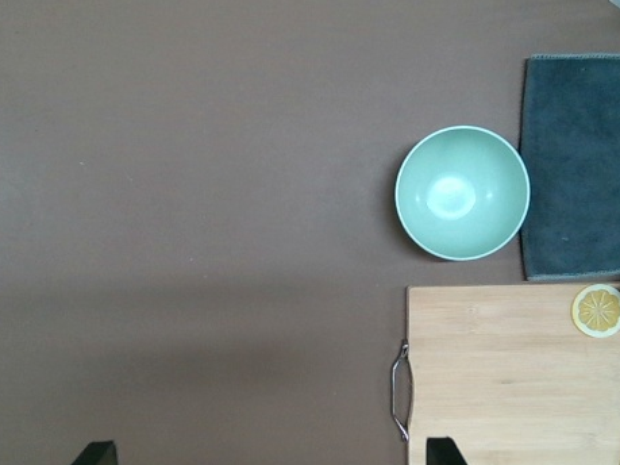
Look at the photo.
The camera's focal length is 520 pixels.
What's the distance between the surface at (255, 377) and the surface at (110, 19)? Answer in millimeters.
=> 429mm
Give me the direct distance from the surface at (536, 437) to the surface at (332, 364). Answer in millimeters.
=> 239mm
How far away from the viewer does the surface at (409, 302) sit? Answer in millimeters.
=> 570mm
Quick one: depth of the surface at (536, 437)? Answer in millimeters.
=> 566mm
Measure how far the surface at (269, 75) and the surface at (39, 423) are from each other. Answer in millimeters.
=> 478mm
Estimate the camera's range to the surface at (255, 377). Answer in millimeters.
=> 585mm
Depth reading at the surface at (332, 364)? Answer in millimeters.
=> 581mm
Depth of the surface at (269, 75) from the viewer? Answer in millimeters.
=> 577mm
